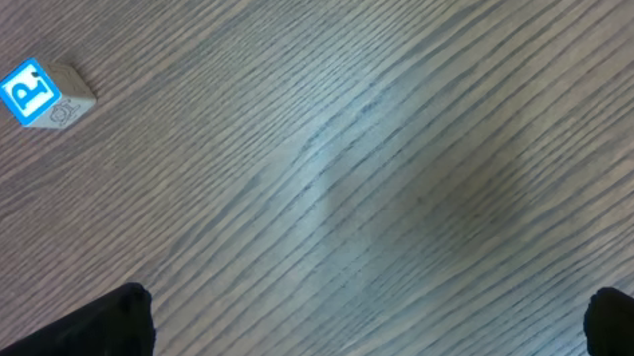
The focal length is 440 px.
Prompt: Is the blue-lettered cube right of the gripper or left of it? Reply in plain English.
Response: The blue-lettered cube? left.

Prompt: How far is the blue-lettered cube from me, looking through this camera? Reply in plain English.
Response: Around 24.8 centimeters.

